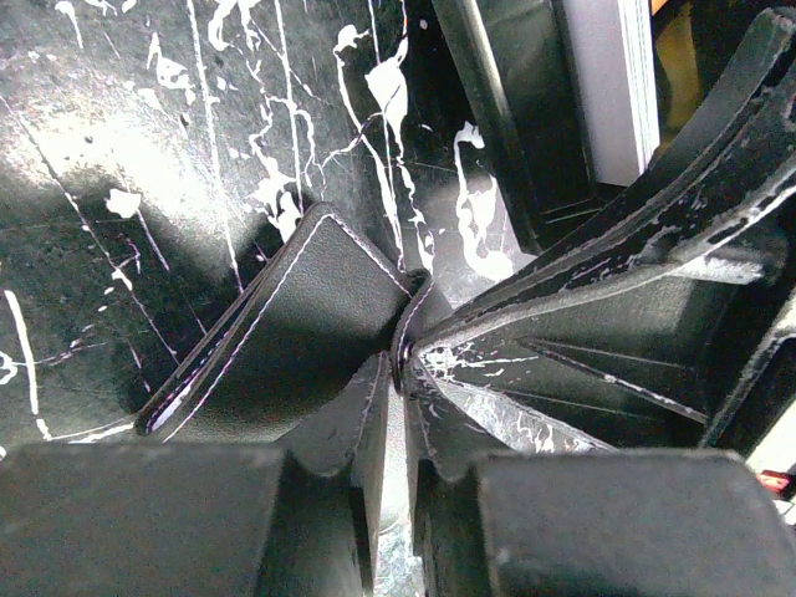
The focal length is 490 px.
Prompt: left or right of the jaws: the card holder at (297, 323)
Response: left

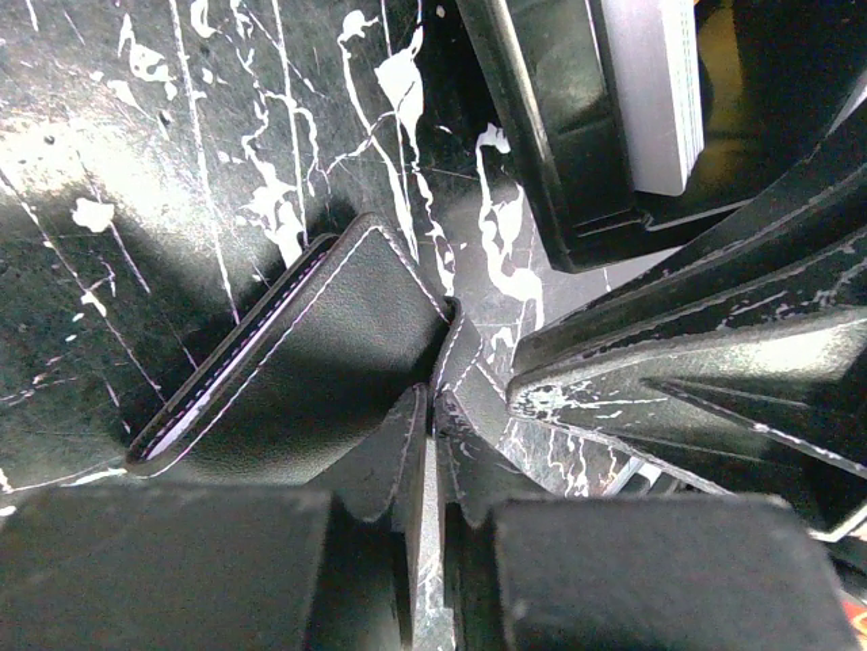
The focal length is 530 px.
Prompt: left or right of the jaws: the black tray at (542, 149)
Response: right

